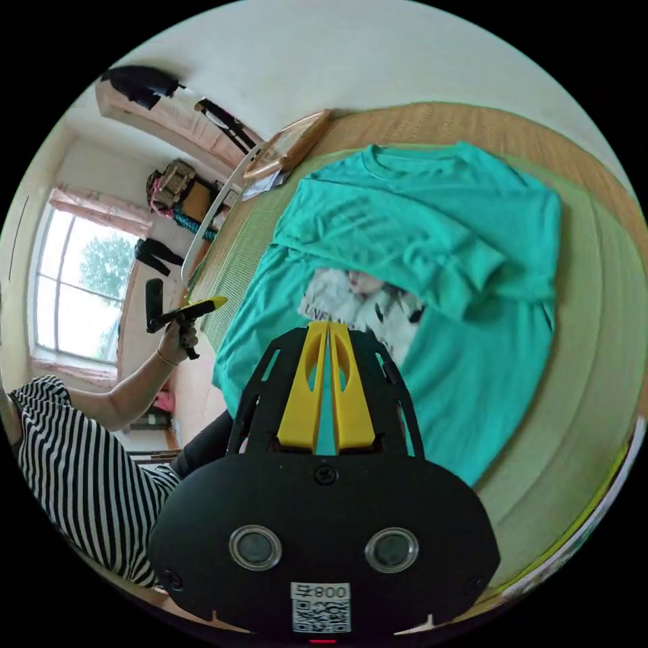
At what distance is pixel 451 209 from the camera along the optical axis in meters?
0.252

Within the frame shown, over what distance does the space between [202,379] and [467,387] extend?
8.323 feet

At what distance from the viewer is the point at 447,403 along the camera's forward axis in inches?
8.41

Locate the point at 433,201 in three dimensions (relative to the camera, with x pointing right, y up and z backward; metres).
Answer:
(0.202, 0.240, -0.272)

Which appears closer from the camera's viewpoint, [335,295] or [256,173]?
[335,295]

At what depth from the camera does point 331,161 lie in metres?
0.462

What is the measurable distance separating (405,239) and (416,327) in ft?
0.489

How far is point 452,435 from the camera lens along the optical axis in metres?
0.199

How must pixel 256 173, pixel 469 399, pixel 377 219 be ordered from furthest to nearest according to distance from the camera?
pixel 256 173 > pixel 377 219 > pixel 469 399

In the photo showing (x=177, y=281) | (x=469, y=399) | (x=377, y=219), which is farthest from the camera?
(x=177, y=281)

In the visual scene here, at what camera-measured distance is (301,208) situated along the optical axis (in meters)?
0.446

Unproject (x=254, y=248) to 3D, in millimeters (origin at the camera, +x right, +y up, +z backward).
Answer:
(-240, 279, -585)

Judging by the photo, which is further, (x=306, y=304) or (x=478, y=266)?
(x=306, y=304)

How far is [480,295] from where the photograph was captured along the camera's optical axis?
20.3 cm

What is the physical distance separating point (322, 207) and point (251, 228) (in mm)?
382

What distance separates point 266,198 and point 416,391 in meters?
0.828

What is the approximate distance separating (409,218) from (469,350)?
0.240 metres

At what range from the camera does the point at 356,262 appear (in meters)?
0.330

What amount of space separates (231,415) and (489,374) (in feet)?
1.799

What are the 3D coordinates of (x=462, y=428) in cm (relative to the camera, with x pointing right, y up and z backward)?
(18.3, -13.0, -19.3)

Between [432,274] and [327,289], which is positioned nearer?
[432,274]

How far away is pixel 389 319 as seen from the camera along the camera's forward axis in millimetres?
287

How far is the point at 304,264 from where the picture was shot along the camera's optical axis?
1.386ft
